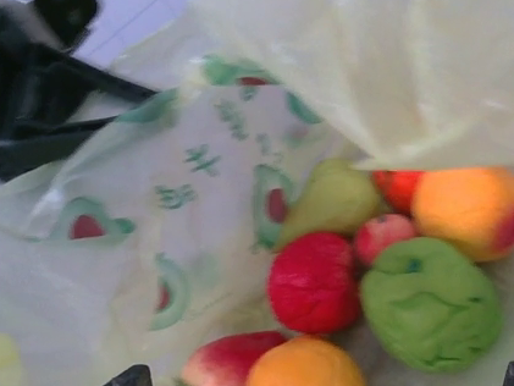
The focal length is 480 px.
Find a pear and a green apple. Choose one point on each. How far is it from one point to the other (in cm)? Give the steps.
Pear: at (332, 200), depth ~ 32.7 cm
Green apple: at (431, 304), depth ~ 24.4 cm
Difference in the image plane ~ 7.3 cm
Depth difference = 32.7 - 24.4 = 8.3 cm
Total distance = sqrt(difference in the image plane**2 + depth difference**2) = sqrt(7.3**2 + 8.3**2) = 11.1 cm
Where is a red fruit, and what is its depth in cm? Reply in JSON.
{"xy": [314, 282], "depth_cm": 29.4}
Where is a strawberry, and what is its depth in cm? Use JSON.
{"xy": [220, 375], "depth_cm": 28.8}
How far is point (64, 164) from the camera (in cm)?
24.2
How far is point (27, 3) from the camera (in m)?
0.247
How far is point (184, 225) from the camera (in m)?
0.279
